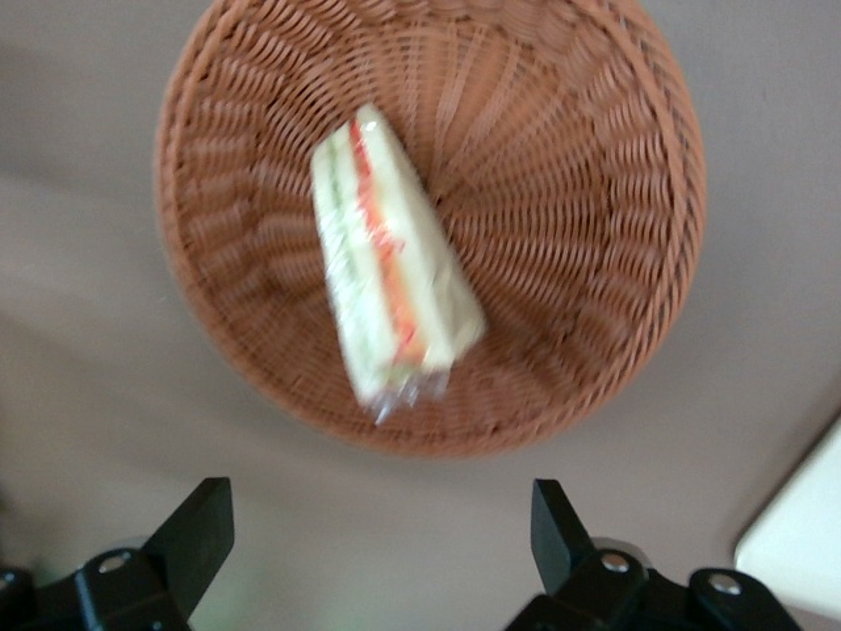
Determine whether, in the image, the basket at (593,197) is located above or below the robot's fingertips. above
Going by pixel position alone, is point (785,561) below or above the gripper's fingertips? below
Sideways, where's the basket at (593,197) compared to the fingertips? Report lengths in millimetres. right 109 mm
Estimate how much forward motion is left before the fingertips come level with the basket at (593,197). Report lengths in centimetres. ~14.5 cm
